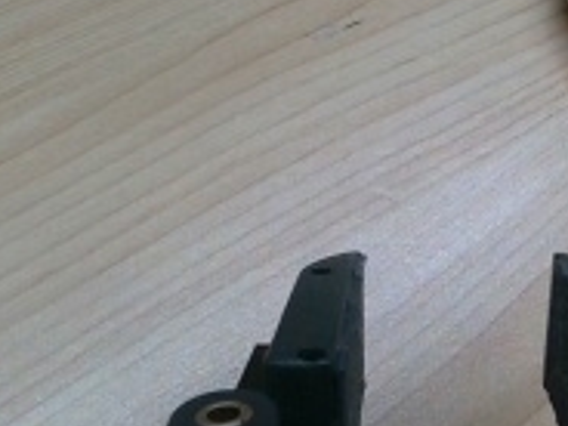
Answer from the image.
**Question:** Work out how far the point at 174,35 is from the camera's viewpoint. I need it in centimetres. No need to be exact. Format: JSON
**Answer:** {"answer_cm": 20}

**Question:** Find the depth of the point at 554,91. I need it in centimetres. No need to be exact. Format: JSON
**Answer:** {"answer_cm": 18}

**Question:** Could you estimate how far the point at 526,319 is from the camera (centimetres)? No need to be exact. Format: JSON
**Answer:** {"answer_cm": 14}

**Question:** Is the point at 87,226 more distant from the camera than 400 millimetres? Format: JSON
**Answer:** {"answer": false}

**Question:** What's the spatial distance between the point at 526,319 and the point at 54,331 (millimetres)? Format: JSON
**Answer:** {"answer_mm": 102}

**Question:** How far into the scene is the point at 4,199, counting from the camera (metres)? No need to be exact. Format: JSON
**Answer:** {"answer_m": 0.17}

